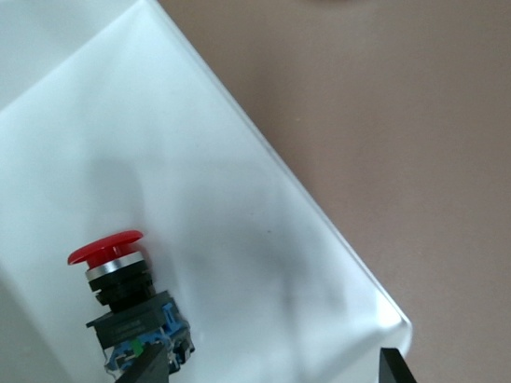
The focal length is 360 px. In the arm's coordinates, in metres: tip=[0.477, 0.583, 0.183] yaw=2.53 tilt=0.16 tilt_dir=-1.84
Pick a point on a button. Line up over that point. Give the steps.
Button: at (125, 297)
Going straight down, the gripper lands at: (285, 331)
Offset right in the picture ~ -0.087 m
Offset up in the picture ~ 0.022 m
Picture right, in the arm's axes = (cos(yaw), sin(yaw)) = (cos(2.53), sin(2.53)) = (-0.819, 0.574)
Picture up, in the arm's axes = (-sin(yaw), cos(yaw)) = (-0.574, -0.819)
Move = offset right * picture right + offset up * picture up = -0.087 * (-0.819, 0.574) + 0.022 * (-0.574, -0.819) = (0.059, -0.068) m
New position = tip + move = (0.477, 0.583) + (0.059, -0.068) = (0.536, 0.515) m
Distance to move = sqrt(0.059**2 + (-0.068)**2) = 0.090 m
Already lined up (within 0.02 m)? 0.090 >= 0.02, so no
